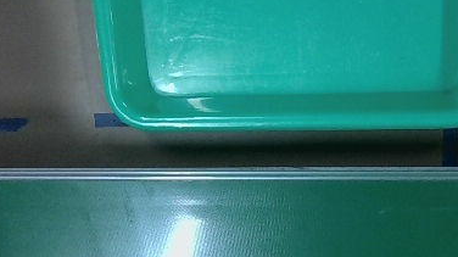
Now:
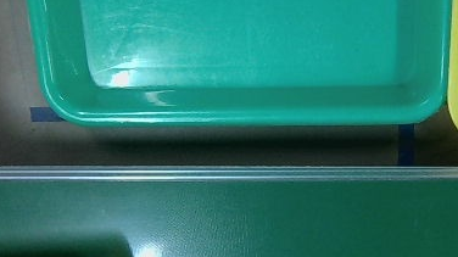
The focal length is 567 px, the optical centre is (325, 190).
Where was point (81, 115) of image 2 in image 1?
[141, 120]
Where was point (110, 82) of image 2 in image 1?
[168, 89]
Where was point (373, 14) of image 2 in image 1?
[419, 22]
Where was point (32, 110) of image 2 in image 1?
[96, 116]
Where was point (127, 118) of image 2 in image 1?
[185, 123]
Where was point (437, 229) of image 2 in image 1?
out of view
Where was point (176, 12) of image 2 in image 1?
[231, 23]
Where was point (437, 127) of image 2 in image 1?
out of view
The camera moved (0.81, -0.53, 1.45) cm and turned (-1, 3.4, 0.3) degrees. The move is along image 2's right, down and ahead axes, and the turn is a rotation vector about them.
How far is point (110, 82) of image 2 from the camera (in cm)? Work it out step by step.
In image 1: (168, 89)
Lens distortion: small
Corrected for the turn = (168, 89) rotated by (1, -3.4, -0.3) degrees = (130, 78)
Shift in x = 130 − 110 = 20 px
Pixels from centre = 130 − 325 = -195 px
Depth = (focal length × move right − pixels from centre × move ahead) ÷ shift = (567 × 0.81 − (-195) × 1.45) ÷ 20 = (459.27 − (-282.75)) ÷ 20 = 742.02 ÷ 20 = 37.1 cm
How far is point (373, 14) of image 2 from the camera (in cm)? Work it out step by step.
In image 1: (419, 22)
Lens distortion: small
Corrected for the turn = (419, 22) rotated by (1, -3.4, -0.3) degrees = (384, 12)
Shift in x = 384 − 373 = 11 px
Pixels from centre = 384 − 325 = 59 px
Depth = (focal length × move right − pixels from centre × move ahead) ÷ shift = (567 × 0.81 − 59 × 1.45) ÷ 11 = (459.27 − 85.55) ÷ 11 = 373.72 ÷ 11 = 34.0 cm
